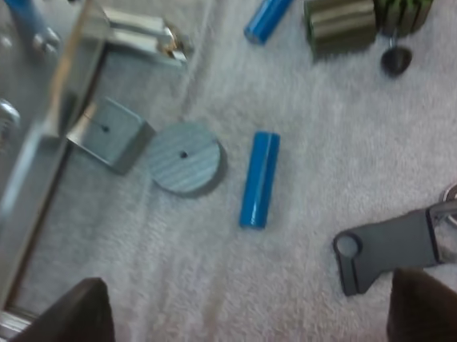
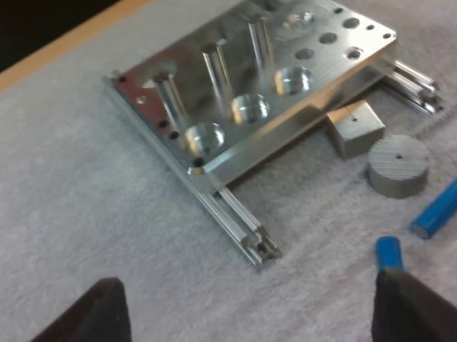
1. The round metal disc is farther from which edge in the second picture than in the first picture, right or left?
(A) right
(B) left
(B) left
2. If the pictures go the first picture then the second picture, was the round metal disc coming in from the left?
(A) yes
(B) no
(A) yes
